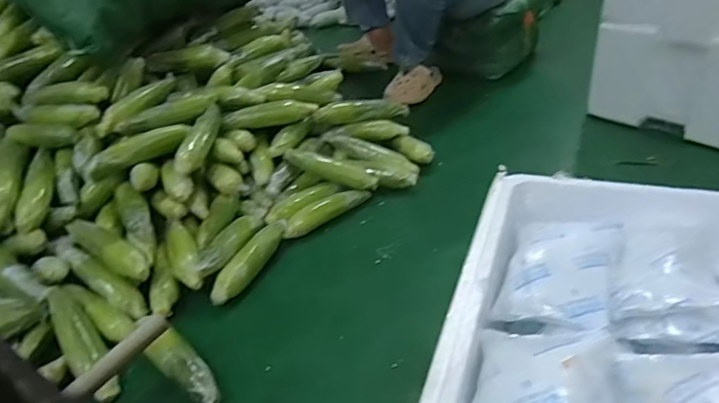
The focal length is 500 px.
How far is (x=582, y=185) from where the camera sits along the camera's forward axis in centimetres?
63.7

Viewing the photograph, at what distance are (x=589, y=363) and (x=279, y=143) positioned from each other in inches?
35.87

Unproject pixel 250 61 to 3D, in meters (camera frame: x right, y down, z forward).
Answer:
(-0.292, -0.374, 1.349)

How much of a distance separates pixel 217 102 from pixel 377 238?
0.509 meters

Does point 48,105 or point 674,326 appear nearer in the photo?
point 674,326

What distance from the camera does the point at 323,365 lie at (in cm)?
83.0

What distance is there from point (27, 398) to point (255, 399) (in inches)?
11.91

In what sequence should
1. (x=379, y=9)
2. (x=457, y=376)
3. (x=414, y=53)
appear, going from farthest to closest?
(x=379, y=9) > (x=414, y=53) > (x=457, y=376)

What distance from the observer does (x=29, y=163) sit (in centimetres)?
109.6

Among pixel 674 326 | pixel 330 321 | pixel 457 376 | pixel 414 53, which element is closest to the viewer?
pixel 457 376

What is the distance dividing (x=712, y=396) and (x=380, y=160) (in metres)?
0.931

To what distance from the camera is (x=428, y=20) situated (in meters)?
1.422

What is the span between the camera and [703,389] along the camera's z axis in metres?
0.376

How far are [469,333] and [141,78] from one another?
1.098m

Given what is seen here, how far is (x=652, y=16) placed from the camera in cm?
113.6

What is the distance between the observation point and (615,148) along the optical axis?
1.259 meters

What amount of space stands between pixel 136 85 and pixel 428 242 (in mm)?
805

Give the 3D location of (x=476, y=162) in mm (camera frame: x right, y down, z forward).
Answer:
(295, -98, 1271)

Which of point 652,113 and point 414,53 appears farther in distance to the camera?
point 414,53

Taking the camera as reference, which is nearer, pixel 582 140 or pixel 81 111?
pixel 81 111

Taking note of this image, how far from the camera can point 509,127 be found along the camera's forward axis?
1.394m

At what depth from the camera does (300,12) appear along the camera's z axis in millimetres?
2522

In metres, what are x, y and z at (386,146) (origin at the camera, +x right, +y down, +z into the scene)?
(0.070, -0.141, 1.305)
